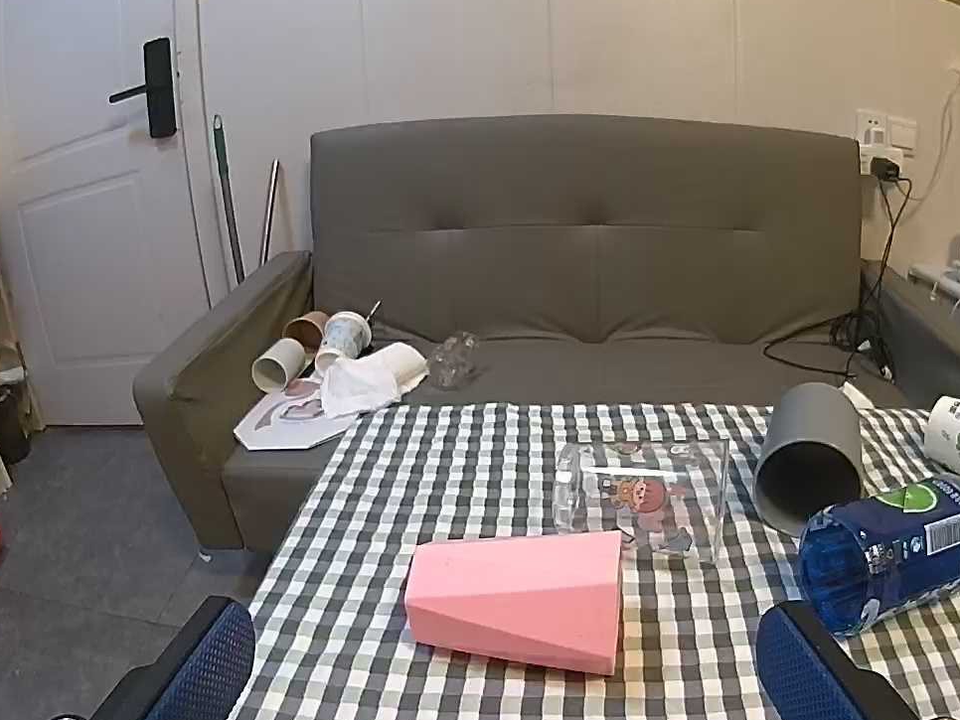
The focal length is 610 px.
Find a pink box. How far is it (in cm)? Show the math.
Location: (540, 599)
Edges: (511, 660), (513, 538)
Size in the image = √((513 - 511)² + (660 - 538)²) = 122 px
True size ≈ 5.6 cm
Depth = focal length × true size / size in the image = 610 × 5.6 / 122 = 28.0 cm
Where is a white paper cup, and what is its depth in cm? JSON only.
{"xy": [280, 361], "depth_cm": 104.3}
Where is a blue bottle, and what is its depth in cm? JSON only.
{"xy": [872, 558], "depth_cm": 24.9}
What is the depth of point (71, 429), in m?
1.641
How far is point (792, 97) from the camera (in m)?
1.084
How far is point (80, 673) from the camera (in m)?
0.840
